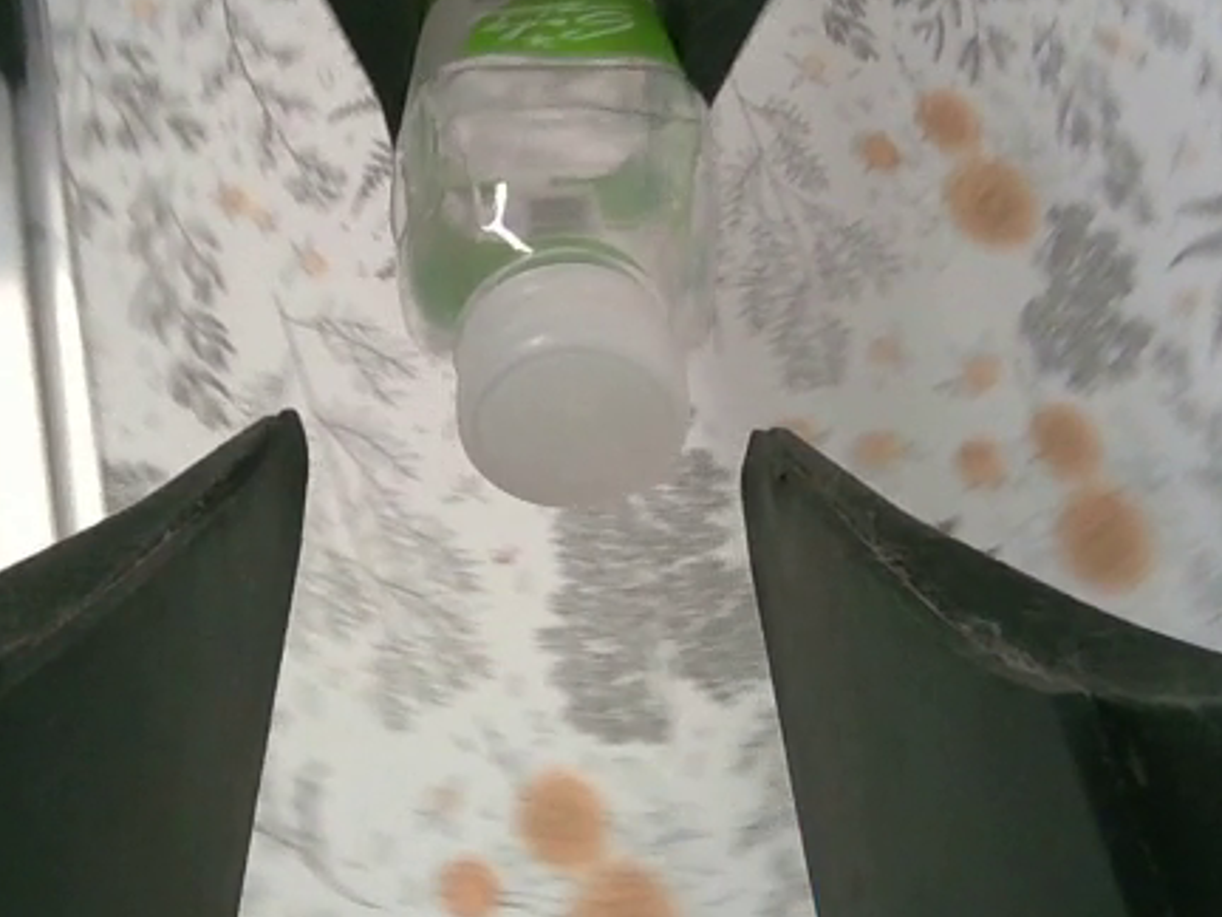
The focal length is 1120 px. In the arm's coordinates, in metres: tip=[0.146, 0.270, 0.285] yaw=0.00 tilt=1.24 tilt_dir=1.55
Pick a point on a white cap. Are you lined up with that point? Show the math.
White cap: at (569, 420)
Spot straight below the gripper: (522, 458)
Gap right in the picture ≈ 0.007 m
Gap up in the picture ≈ 0.005 m
Picture right, in the arm's axes = (cos(yaw), sin(yaw)) = (cos(0.00), sin(0.00)) = (1.000, 0.000)
Picture up, in the arm's axes = (-sin(yaw), cos(yaw)) = (0.000, 1.000)
Move = gap right * picture right + gap up * picture up = 0.007 * (1.000, 0.000) + 0.005 * (0.000, 1.000) = (0.007, 0.005) m
New position = tip + move = (0.146, 0.270) + (0.007, 0.005) = (0.153, 0.275) m
Distance to move = sqrt(0.007^2 + 0.005^2) = 0.009 m
Lined up (within 0.02 m)? 0.009 < 0.02, so yes
